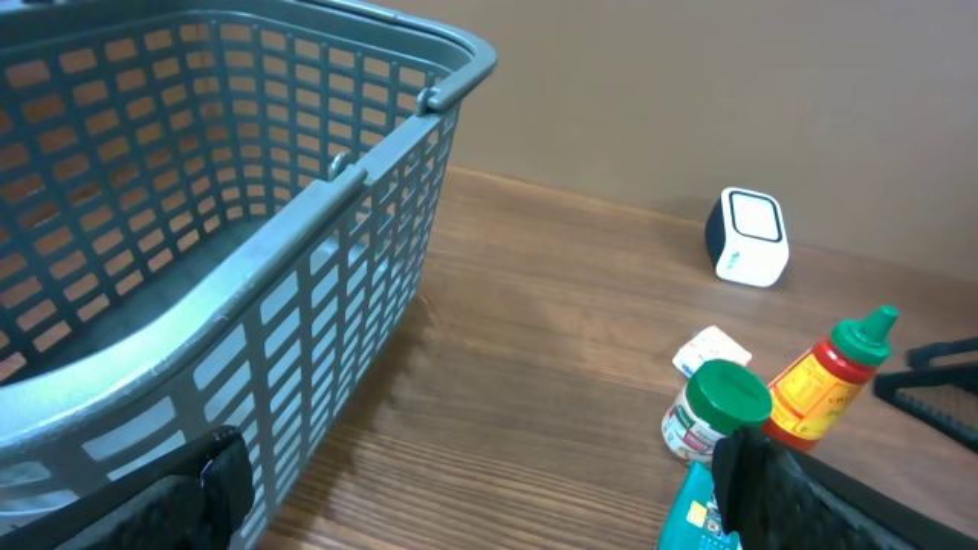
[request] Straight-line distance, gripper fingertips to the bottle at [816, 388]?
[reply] About 0.444 m
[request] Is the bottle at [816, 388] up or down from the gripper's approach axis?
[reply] Down
